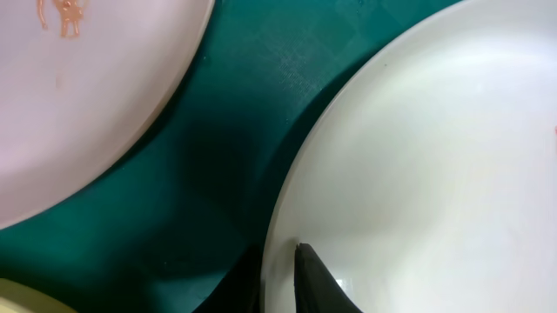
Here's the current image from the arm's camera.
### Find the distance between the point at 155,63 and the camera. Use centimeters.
Approx. 8.7cm

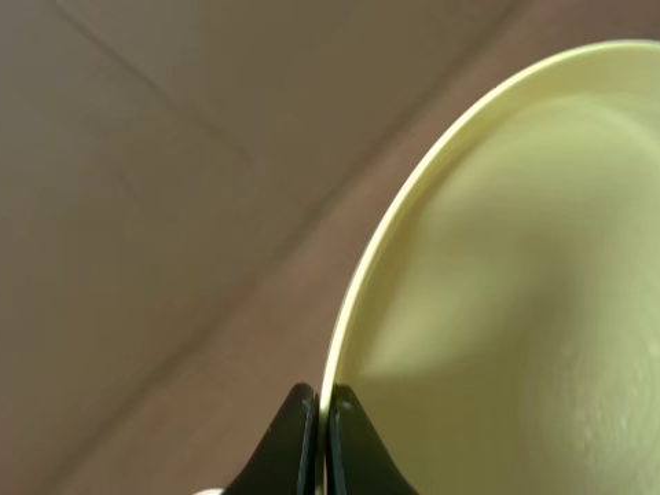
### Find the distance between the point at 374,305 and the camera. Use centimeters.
Approx. 9.1cm

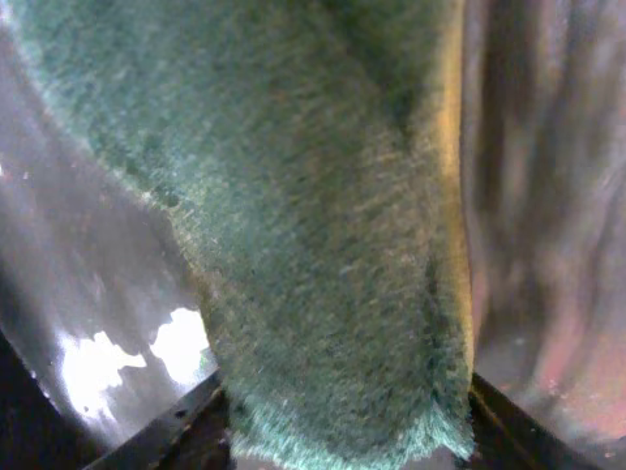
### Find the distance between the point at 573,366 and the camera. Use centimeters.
Approx. 9.8cm

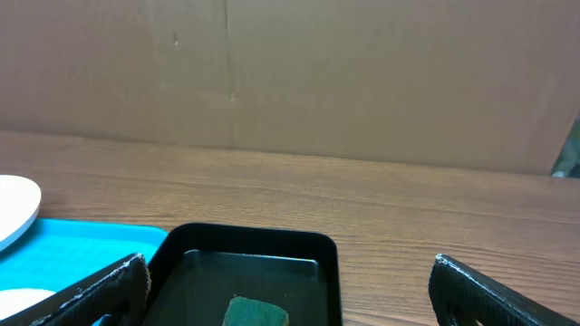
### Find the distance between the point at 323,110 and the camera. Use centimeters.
Approx. 59.0cm

